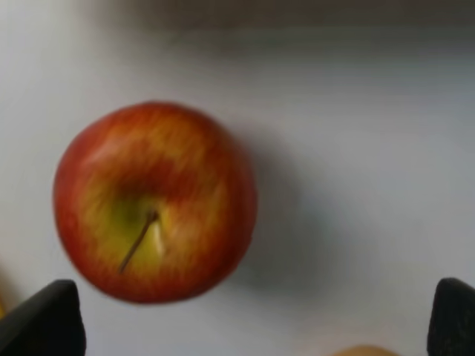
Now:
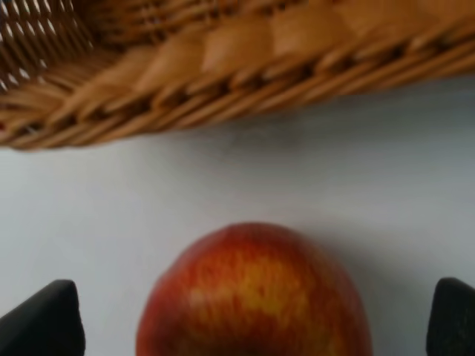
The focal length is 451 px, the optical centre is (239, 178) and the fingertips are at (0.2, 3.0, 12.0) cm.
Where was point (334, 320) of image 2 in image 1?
[222, 172]
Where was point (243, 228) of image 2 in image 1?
[164, 99]
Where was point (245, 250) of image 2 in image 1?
[161, 110]
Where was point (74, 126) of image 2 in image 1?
out of view
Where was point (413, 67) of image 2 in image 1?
out of view
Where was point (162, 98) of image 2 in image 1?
out of view
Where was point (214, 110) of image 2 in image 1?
out of view
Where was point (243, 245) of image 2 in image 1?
[160, 109]
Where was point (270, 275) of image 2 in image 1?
[177, 129]
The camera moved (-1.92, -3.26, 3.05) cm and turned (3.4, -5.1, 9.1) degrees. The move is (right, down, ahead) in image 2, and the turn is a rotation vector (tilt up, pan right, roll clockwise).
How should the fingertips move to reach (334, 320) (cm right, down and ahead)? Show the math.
In image 1: (222, 172)
Lens distortion: small
With the camera's turn undone = (222, 172) rotated by (-3.4, 5.1, -9.1) degrees = (263, 198)
Parallax in y = 198 − 320 = -122 px
Pixels from centre = 198 − 178 = 20 px
Depth = (focal length × move down − pixels from centre × move ahead) ÷ parallax = (451 × (-3.26) − 20 × 3.05) ÷ (-122) = (-1470.26 − 61) ÷ (-122) = -1531.26 ÷ (-122) = 12.6 cm
Right of the camera = (x − centre x) × depth ÷ focal length = (334 − 239) × 12.6 ÷ 451 = 2.7 cm
Down from the camera = (y − centre y) × depth ÷ focal length = (320 − 178) × 12.6 ÷ 451 = 4.0 cm
Offset = (right, down, depth) − fingertips = (2.7, 4.0, 12.6) − (0.2, 3.0, 12.0) = (2.5, 1.0, 0.6) cm
Between the fingers? maybe
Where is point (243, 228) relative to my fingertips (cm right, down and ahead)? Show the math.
In image 1: (164, 99)
Lens distortion: small
With the camera's turn undone = (164, 99) rotated by (-3.4, 5.1, -9.1) degrees = (196, 136)
Parallax in y = 136 − 228 = -92 px
Pixels from centre = 136 − 178 = -42 px
Depth = (focal length × move down − pixels from centre × move ahead) ÷ parallax = (451 × (-3.26) − (-42) × 3.05) ÷ (-92) = (-1470.26 − (-128.1)) ÷ (-92) = -1342.16 ÷ (-92) = 14.6 cm
Right of the camera = (x − centre x) × depth ÷ focal length = (243 − 239) × 14.6 ÷ 451 = 0.1 cm
Down from the camera = (y − centre y) × depth ÷ focal length = (228 − 178) × 14.6 ÷ 451 = 1.6 cm
Offset = (right, down, depth) − fingertips = (0.1, 1.6, 14.6) − (0.2, 3.0, 12.0) = (-0.1, -1.4, 2.6) cm
Between the fingers? no
